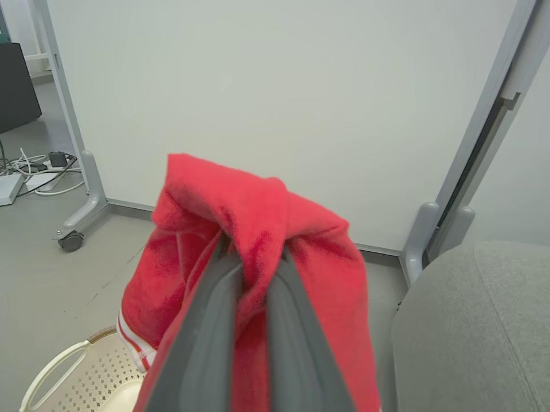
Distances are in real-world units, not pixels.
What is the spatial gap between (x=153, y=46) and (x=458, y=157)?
723mm

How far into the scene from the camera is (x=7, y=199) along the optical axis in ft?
3.084

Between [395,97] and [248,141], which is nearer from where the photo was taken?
[395,97]

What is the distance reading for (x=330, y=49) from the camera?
1.828 feet

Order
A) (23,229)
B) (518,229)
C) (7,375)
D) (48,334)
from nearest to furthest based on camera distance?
(7,375) < (48,334) < (518,229) < (23,229)

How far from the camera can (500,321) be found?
0.307m

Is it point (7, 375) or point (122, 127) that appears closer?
point (7, 375)

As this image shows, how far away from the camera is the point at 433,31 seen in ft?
1.685

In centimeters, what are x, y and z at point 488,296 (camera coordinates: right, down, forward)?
(25.0, 10.6, 33.8)

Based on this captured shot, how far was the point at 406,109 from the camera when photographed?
593 millimetres

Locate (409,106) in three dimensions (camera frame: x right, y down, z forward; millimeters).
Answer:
(275, -204, 589)

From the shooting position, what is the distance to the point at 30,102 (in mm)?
1661

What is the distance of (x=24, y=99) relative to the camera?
1.613m

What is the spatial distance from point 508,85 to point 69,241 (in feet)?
3.665

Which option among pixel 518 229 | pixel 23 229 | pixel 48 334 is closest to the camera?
pixel 48 334

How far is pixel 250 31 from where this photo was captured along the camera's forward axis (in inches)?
22.09

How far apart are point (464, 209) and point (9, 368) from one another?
1053 mm

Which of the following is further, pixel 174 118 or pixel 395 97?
pixel 174 118

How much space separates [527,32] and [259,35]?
48.6 cm

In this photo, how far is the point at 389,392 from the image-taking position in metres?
0.551

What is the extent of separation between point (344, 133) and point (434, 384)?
0.485 m

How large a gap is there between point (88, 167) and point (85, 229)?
0.207 meters

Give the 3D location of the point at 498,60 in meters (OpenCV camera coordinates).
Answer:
(0.410, -0.266, 0.520)
